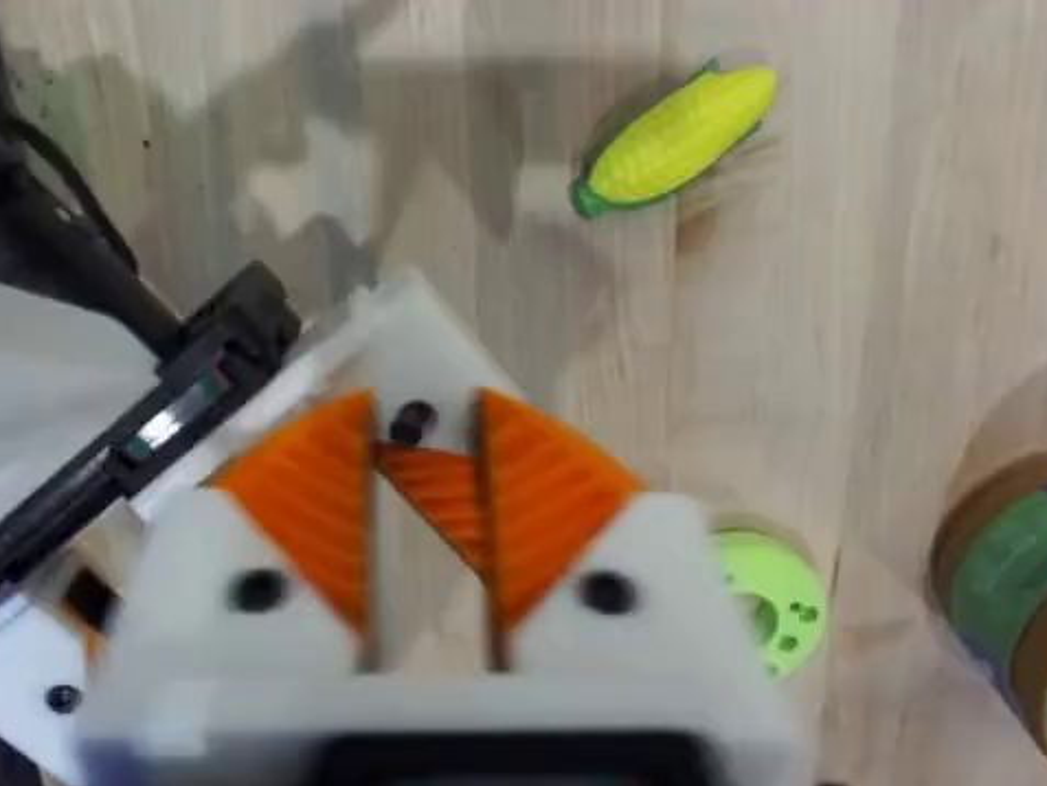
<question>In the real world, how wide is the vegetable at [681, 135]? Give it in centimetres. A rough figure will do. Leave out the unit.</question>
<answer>3</answer>
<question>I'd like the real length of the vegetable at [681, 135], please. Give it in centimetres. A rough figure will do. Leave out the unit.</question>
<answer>9</answer>
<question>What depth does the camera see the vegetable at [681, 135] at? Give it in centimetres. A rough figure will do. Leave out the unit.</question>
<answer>32</answer>
